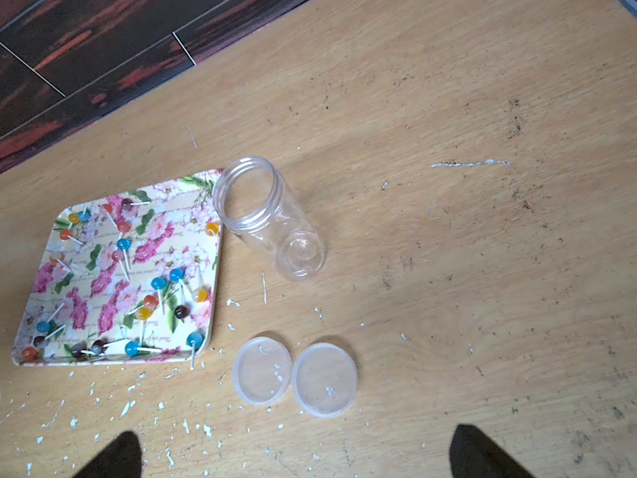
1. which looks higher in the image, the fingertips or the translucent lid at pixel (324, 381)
The translucent lid at pixel (324, 381).
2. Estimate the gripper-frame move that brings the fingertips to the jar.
Left by 29mm; up by 14mm; forward by 148mm.
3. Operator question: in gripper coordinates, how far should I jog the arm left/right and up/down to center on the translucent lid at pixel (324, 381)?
Right by 27mm; down by 119mm.
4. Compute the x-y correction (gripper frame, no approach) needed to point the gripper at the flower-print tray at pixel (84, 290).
Left by 272mm; down by 130mm.
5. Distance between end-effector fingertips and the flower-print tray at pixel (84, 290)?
423mm.
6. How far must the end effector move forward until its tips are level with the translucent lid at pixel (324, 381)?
140mm.
